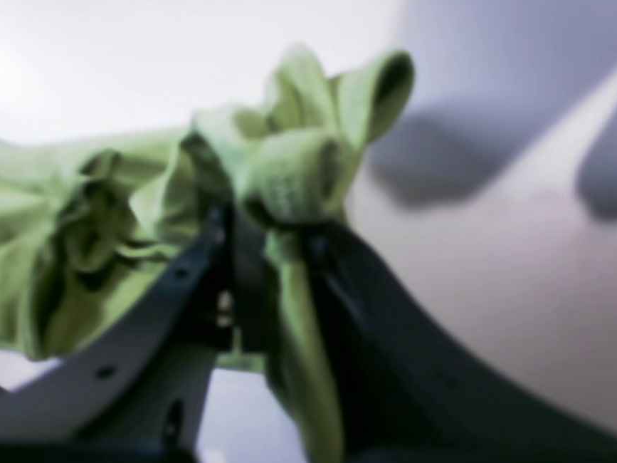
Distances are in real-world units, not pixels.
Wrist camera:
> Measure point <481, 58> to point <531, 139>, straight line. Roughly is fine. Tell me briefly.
My estimate is 5 cm.
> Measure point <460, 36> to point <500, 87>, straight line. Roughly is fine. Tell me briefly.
My estimate is 4 cm.
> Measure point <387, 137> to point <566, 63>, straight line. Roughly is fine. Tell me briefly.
My estimate is 9 cm.
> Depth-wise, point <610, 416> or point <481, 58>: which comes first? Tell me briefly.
Going with point <610, 416>.
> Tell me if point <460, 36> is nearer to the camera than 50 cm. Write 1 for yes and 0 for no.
1
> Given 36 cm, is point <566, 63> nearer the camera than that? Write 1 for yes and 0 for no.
1
